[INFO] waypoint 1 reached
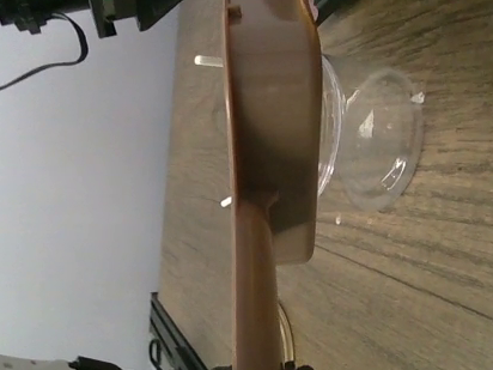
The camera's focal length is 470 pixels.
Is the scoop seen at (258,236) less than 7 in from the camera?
yes
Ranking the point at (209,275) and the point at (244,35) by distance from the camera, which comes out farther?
point at (209,275)
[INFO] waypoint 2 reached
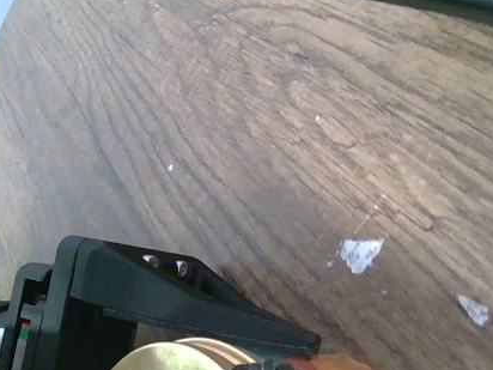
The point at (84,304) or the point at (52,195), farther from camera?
point at (52,195)
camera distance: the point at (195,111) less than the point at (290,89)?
no
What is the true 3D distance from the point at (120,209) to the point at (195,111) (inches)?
3.0
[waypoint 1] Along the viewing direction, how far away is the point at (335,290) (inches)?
11.4
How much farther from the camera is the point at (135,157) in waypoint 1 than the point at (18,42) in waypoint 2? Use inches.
11.4
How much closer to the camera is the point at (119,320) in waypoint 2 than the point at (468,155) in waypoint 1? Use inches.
1.3
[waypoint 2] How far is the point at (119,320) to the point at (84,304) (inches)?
0.8
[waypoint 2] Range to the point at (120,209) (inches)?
10.8
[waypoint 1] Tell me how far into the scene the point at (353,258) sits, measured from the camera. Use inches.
10.8
